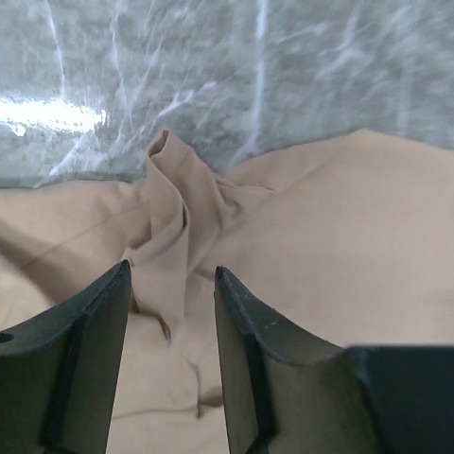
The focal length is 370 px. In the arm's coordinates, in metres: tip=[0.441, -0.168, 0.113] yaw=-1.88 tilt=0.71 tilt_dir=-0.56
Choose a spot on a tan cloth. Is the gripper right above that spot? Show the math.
Tan cloth: at (357, 232)
Where the gripper would land: (156, 243)
Error right in the picture ≈ 0.156 m
Error up in the picture ≈ -0.009 m, after correcting for the viewing angle (in raw pixels, the point is above the landing spot)
Picture right, in the arm's axes = (cos(yaw), sin(yaw)) = (cos(-1.88), sin(-1.88)) = (-0.304, -0.953)
Picture up, in the arm's axes = (-sin(yaw), cos(yaw)) = (0.953, -0.304)
Move = error right * picture right + error up * picture up = 0.156 * (-0.304, -0.953) + (-0.009) * (0.953, -0.304) = (-0.056, -0.146) m
Target = tip + move = (0.441, -0.168) + (-0.056, -0.146) = (0.385, -0.314) m
Distance to move = sqrt((-0.056)^2 + (-0.146)^2) = 0.156 m
Lined up (within 0.02 m)? 0.156 >= 0.02, so no
